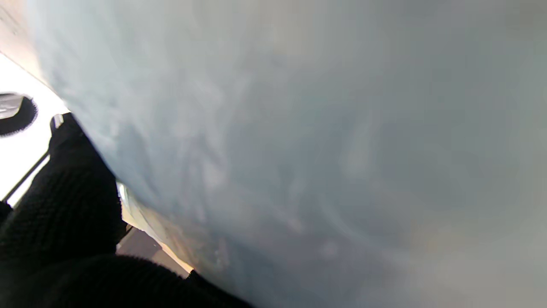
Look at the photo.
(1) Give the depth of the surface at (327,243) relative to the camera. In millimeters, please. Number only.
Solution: 98
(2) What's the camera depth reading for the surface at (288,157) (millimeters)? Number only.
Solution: 96
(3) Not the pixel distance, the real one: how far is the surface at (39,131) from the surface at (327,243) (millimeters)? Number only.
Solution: 1143
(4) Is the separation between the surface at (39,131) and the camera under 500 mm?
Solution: no
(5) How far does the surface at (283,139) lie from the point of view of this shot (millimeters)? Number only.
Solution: 95
